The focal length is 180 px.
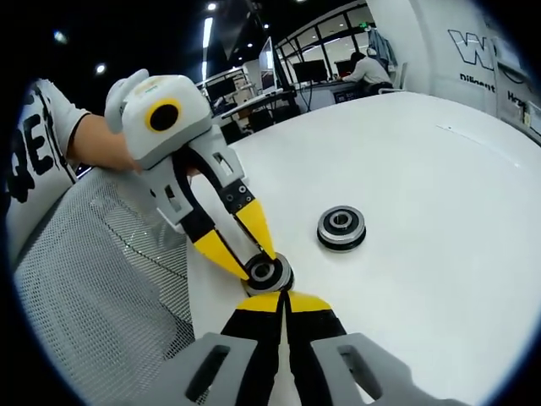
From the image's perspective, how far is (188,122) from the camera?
10.0 centimetres

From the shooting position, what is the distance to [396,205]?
161mm

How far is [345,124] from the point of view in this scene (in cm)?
39.8

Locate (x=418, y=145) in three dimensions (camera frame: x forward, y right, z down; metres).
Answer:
(0.236, 0.251, -0.113)

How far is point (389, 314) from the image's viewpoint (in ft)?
0.294

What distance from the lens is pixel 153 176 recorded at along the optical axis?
119 millimetres

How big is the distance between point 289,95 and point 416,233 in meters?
0.759

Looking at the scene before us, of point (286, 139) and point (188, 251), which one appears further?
point (286, 139)

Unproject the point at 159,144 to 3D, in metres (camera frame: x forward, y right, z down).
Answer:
(0.095, -0.080, -0.042)

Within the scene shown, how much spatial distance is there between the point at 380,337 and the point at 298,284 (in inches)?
3.07

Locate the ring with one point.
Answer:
(287,276)

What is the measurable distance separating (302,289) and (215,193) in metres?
0.247

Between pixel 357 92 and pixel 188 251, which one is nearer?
pixel 188 251

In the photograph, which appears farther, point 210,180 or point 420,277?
point 210,180

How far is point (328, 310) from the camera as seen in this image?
0.246 ft

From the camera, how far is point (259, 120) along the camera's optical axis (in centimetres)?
301.0

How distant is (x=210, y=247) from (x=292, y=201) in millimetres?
124

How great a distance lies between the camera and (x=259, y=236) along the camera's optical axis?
13.4 cm
